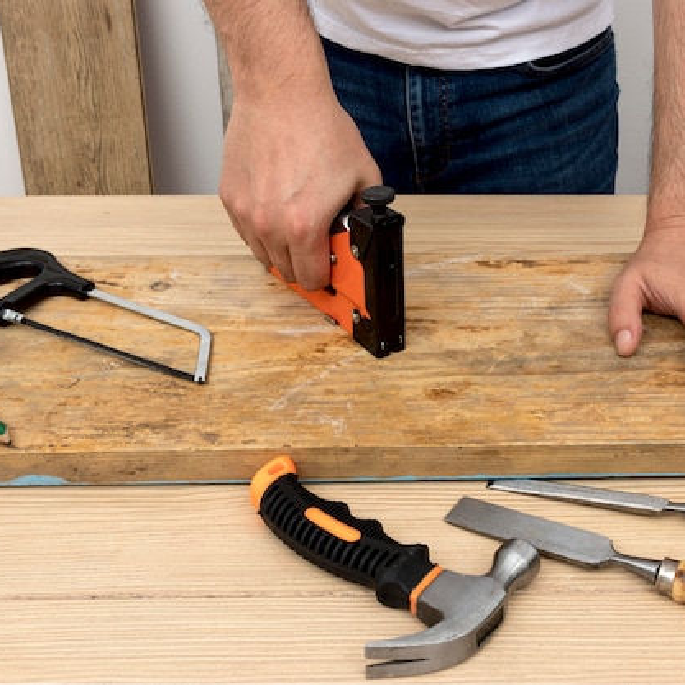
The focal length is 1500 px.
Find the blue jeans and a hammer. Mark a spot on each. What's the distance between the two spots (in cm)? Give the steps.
Blue jeans: pixel (488, 122), depth ≈ 140.6 cm
Hammer: pixel (395, 575), depth ≈ 83.8 cm
Offset in the image plane ≈ 34.3 cm
Depth offset = 140.6 − 83.8 = 56.8 cm
Distance = √(offset in the image plane² + depth offset²) = √(34.3² + 56.8²) = 66.4 cm
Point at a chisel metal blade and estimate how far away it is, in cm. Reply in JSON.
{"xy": [593, 496], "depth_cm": 92.0}
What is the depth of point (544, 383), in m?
1.015
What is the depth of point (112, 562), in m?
0.872
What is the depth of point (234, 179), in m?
1.082
